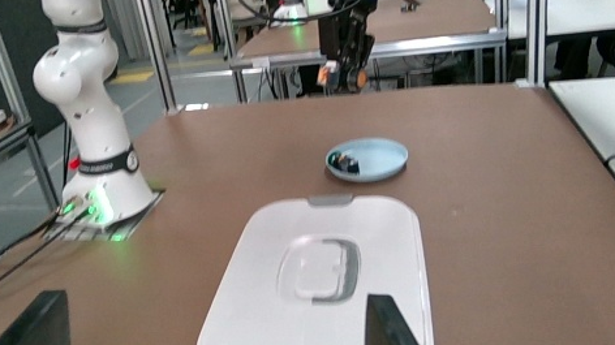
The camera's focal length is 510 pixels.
Question: What lateral and vertical jog brings the TCP onto the line toward the box at (280, 343)?
Answer: 3.6 cm right, 17.7 cm down

Question: In this picture, how far from the camera is the box at (280, 343)?
Answer: approximately 45.9 cm

